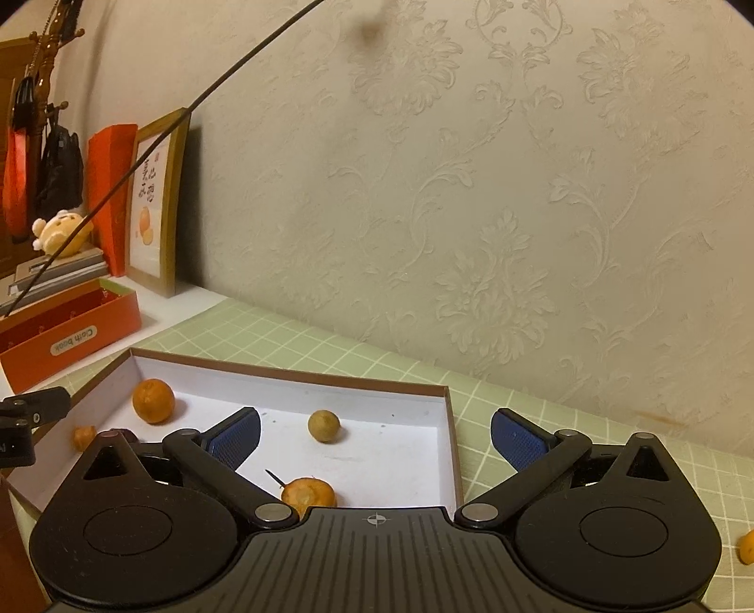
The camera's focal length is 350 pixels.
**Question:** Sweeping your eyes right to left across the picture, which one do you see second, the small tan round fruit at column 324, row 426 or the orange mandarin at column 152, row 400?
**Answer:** the orange mandarin

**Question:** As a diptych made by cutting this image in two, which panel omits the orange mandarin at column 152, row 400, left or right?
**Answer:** right

